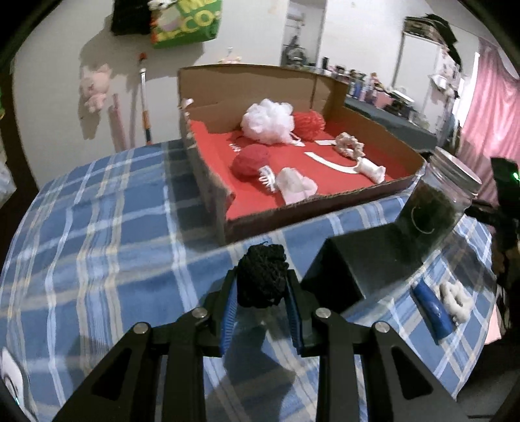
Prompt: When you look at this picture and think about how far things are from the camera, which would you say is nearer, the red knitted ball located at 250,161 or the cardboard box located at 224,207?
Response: The cardboard box sits closer.

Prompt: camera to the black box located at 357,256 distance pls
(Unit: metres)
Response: That's 0.099 metres.

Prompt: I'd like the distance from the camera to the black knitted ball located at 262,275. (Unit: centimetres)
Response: 10.5 centimetres from the camera.

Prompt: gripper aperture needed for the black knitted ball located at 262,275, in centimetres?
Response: 2.9 centimetres

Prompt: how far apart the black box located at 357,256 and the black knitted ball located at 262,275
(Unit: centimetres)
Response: Somewhere around 5.4 centimetres.

